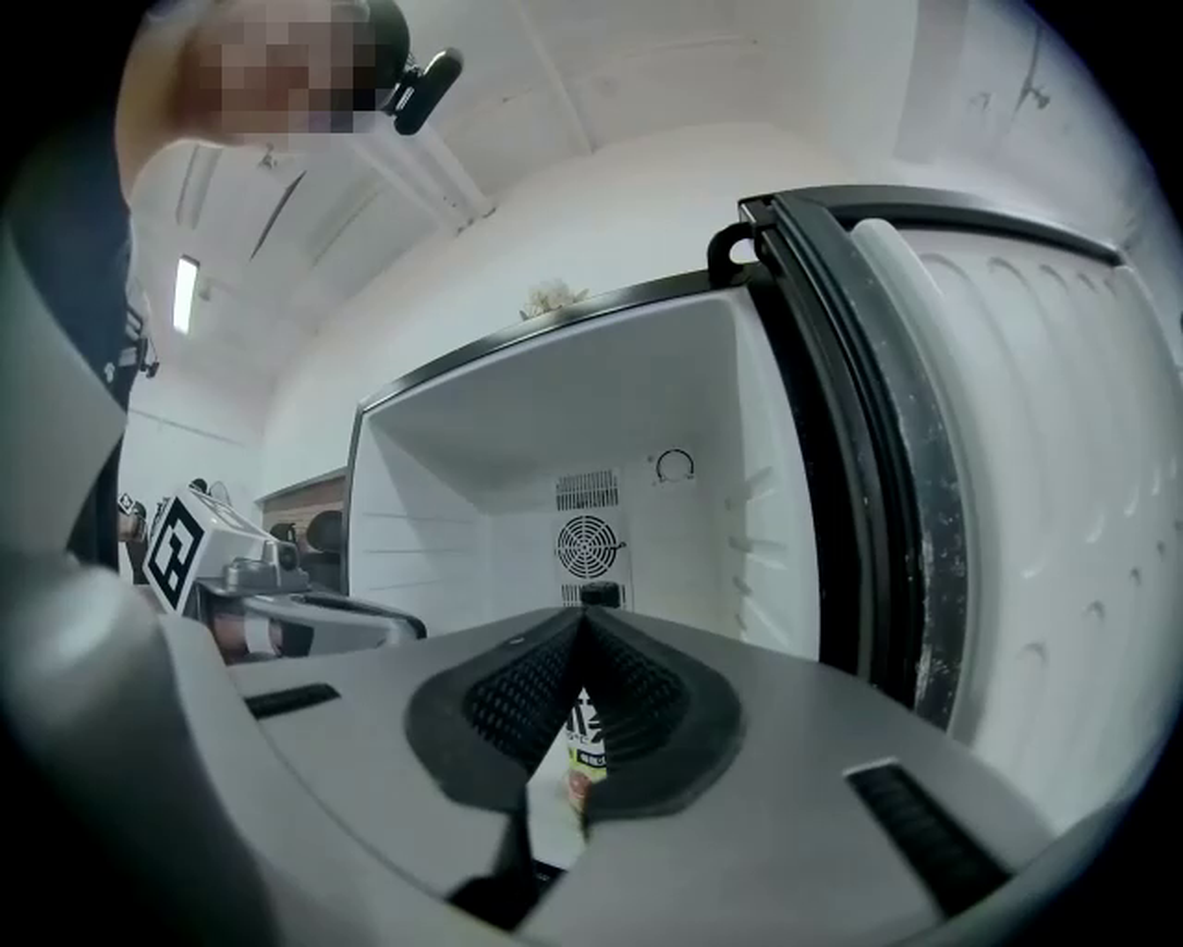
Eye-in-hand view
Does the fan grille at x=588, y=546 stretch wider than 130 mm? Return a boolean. false
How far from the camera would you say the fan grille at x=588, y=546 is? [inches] 14.3 in
